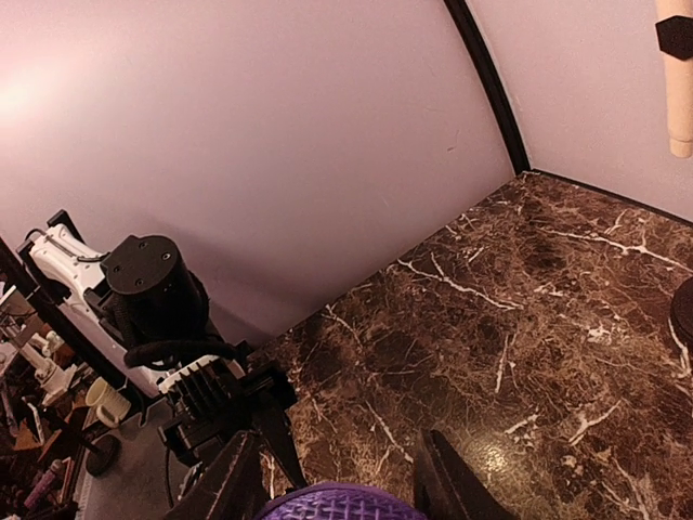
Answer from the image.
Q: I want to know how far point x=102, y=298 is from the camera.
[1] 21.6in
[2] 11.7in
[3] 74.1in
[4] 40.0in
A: 2
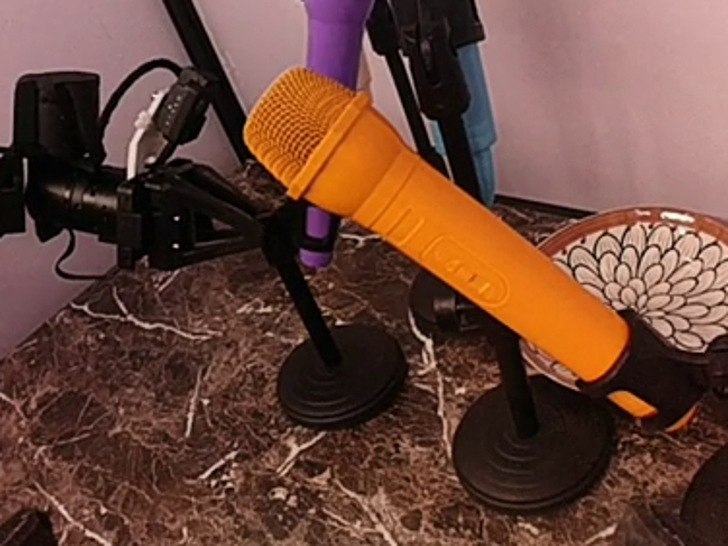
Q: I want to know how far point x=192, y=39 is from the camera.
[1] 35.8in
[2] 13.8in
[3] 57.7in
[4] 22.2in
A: 1
